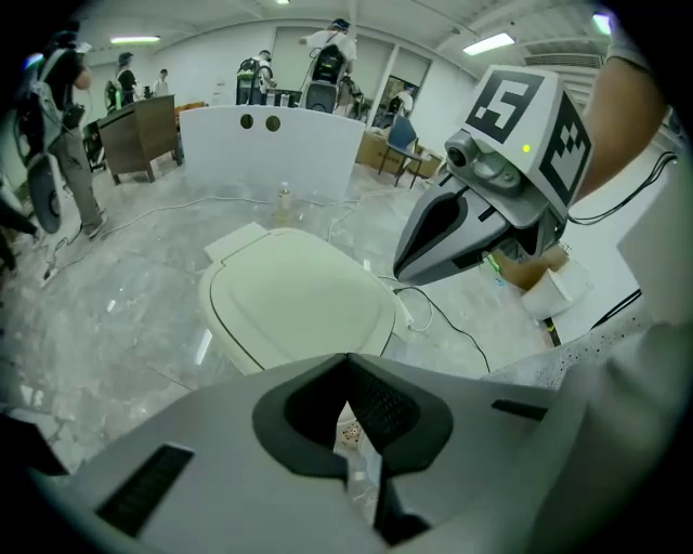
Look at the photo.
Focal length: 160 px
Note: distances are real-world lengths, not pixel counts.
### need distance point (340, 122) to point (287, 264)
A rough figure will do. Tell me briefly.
The distance separating point (340, 122) and point (287, 264) is roughly 1122 mm.

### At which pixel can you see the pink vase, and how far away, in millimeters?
I'd need a view that shows the pink vase, and this one doesn't.

